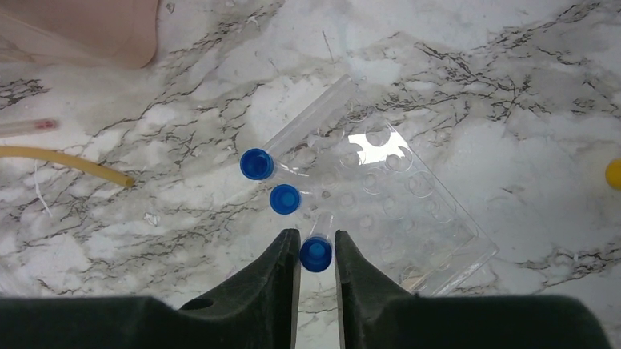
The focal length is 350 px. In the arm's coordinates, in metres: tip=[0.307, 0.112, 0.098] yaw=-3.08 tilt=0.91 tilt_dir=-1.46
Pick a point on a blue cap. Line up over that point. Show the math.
Blue cap: at (316, 253)
Going straight down, the gripper lands at: (317, 238)
Offset right in the image: about 0.002 m
Offset up in the image: about -0.004 m
Image right, in the arm's axes = (cos(yaw), sin(yaw)) = (cos(-3.08), sin(-3.08)) = (-0.998, -0.062)
Image up, in the arm's axes = (-sin(yaw), cos(yaw)) = (0.062, -0.998)
Move = offset right * image right + offset up * image up = 0.002 * (-0.998, -0.062) + (-0.004) * (0.062, -0.998) = (-0.002, 0.004) m
Target = tip + move = (0.307, 0.112) + (-0.002, 0.004) = (0.305, 0.116) m
Distance to move = sqrt((-0.002)^2 + 0.004^2) = 0.004 m
Lined up already (within 0.02 m)? 0.004 < 0.02, so yes
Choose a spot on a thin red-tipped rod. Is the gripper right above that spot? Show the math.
Thin red-tipped rod: at (23, 126)
Going straight down, the gripper lands at: (317, 238)
Offset right in the image: about -0.213 m
Offset up in the image: about 0.071 m
Image right, in the arm's axes = (cos(yaw), sin(yaw)) = (cos(-3.08), sin(-3.08)) = (-0.998, -0.062)
Image up, in the arm's axes = (-sin(yaw), cos(yaw)) = (0.062, -0.998)
Move = offset right * image right + offset up * image up = -0.213 * (-0.998, -0.062) + 0.071 * (0.062, -0.998) = (0.217, -0.058) m
Target = tip + move = (0.307, 0.112) + (0.217, -0.058) = (0.524, 0.054) m
Distance to move = sqrt(0.217^2 + (-0.058)^2) = 0.225 m
Lined up (within 0.02 m)? 0.225 >= 0.02, so no
